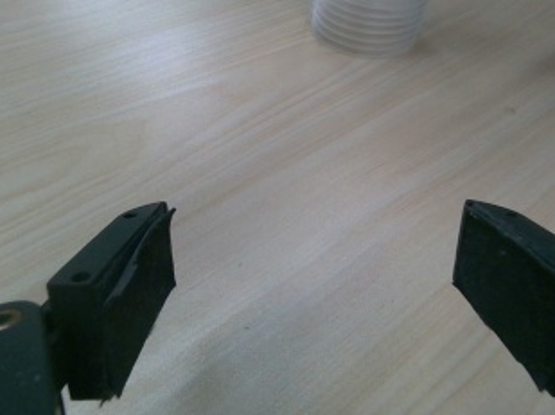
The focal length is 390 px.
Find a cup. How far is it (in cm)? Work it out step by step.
Position in the image: (367, 15)
Edge pixels: (311, 20), (421, 20)
Apparent span = 421 - 311 = 110 px
Actual span ≈ 6.6 cm
Distance from the camera = focal length × actual span / apparent span = 390 × 6.6 / 110 = 23.4 cm
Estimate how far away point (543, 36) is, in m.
0.268
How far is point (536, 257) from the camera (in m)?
0.071
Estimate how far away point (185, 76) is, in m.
0.219
